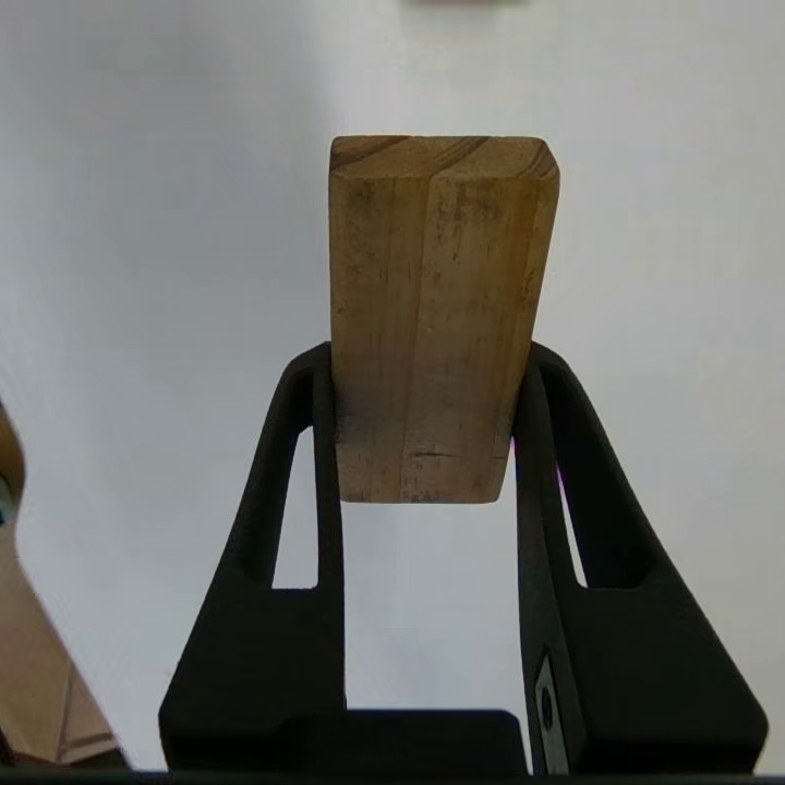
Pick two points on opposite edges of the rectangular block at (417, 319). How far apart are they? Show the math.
Real size ≈ 3.2 cm
Opposite edges: (330, 319), (534, 319)
Apparent size = 534 - 330 = 204 px
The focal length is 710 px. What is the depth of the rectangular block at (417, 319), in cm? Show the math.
Depth = focal length · real size / apparent size = 710 · 3.2 / 204 = 11.1 cm
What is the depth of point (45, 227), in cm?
25.1
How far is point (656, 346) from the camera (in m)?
0.31
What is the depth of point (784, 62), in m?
0.26
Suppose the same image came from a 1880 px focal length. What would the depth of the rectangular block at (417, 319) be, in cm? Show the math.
Depth = focal length · real size / apparent size = 1880 · 3.2 / 204 = 29.5 cm
